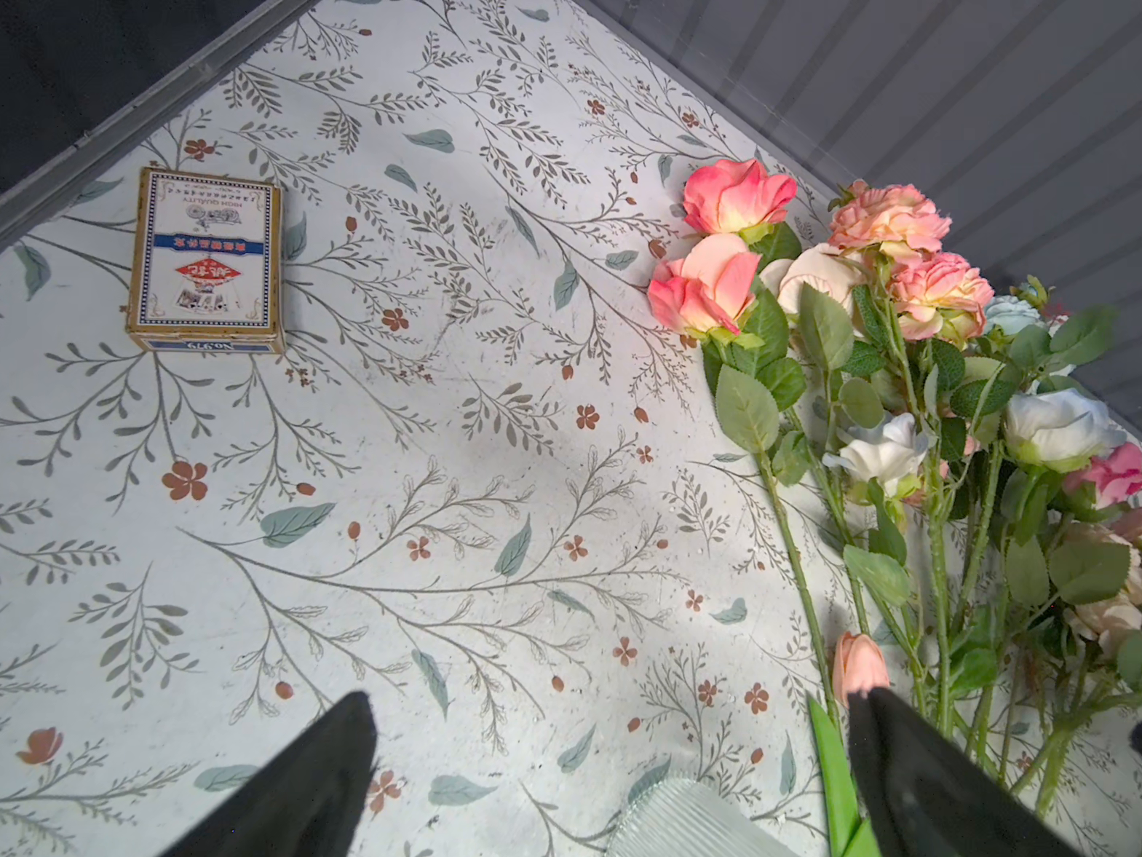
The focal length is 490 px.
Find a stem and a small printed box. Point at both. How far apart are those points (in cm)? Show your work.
Stem: pixel (762, 459), depth ≈ 34.7 cm
Small printed box: pixel (204, 286), depth ≈ 24.2 cm
Difference across the image ≈ 32.0 cm
Depth difference = 34.7 − 24.2 = 10.5 cm
Total distance = √(difference across the image² + depth difference²) = √(32.0² + 10.5²) = 33.7 cm
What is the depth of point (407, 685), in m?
0.241
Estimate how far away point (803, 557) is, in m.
0.351
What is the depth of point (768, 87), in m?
0.473
